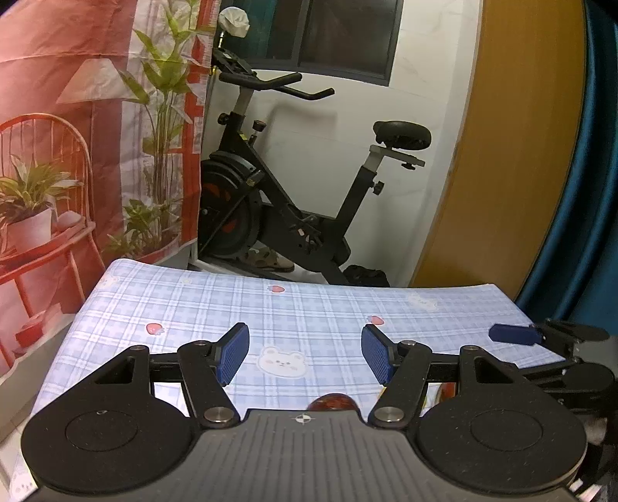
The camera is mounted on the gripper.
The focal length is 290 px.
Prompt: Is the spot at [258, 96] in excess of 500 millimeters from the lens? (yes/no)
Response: yes

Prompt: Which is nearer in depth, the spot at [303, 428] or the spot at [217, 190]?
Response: the spot at [303, 428]

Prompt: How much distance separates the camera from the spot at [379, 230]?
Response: 1332 millimeters

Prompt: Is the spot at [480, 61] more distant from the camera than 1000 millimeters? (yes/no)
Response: no

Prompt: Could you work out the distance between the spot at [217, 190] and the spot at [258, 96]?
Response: 527 millimeters

